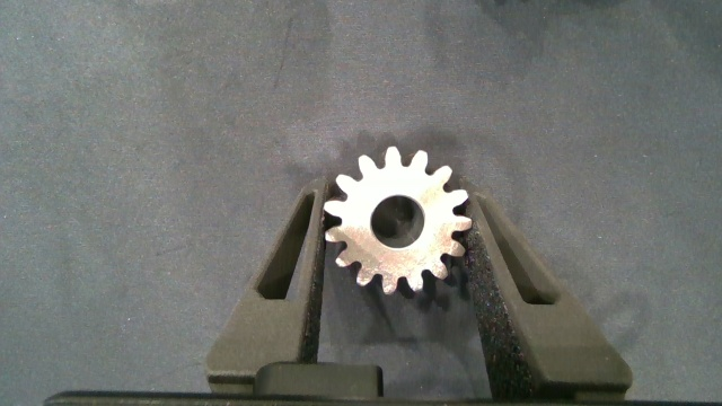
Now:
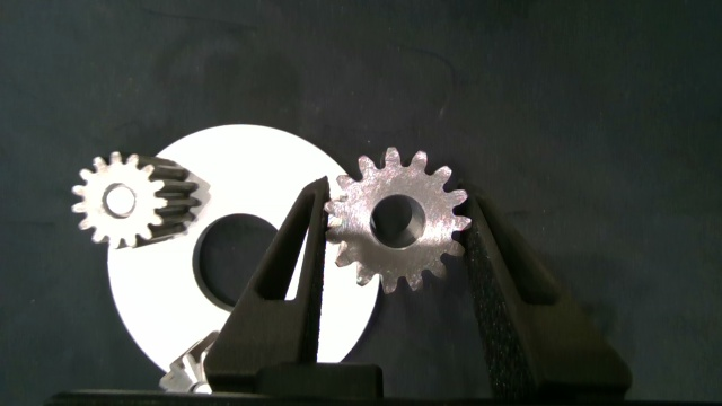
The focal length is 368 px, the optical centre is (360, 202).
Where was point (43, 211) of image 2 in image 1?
out of view
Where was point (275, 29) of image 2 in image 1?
out of view
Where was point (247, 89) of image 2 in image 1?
out of view
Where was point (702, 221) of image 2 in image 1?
out of view
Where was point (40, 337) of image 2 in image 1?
out of view
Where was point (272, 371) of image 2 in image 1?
on the gripper
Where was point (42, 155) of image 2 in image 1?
out of view
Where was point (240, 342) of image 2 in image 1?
on the gripper
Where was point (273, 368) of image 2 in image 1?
on the gripper
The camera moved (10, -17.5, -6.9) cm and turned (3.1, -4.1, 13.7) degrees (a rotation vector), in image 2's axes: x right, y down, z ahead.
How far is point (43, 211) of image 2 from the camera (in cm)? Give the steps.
Same point in image 1: out of view, so can't triangulate
Depth by eye ≈ 19.3 cm
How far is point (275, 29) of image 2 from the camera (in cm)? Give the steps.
Same point in image 1: out of view, so can't triangulate
Depth by eye ≈ 18.6 cm
